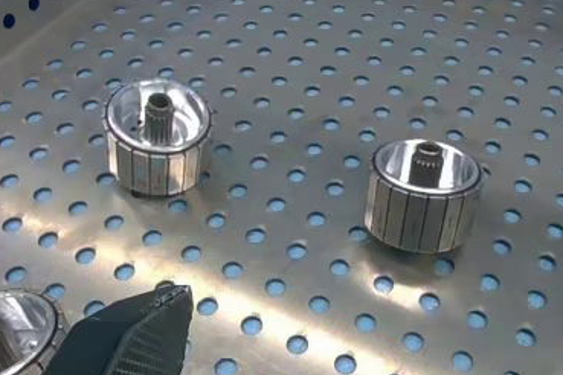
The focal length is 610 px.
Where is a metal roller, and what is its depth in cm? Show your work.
Pixel: (426, 183)
Edge pixels: (417, 252), (431, 140)
Size in pixels = sqrt((431 - 417)^2 + (252 - 140)^2) = 113 px
Actual size: about 3.9 cm
Distance from the camera = focal length * actual size / size in pixels = 610 * 3.9 / 113 = 21.1 cm
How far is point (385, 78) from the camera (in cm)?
27.3
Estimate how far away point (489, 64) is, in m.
0.282
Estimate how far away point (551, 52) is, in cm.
29.1
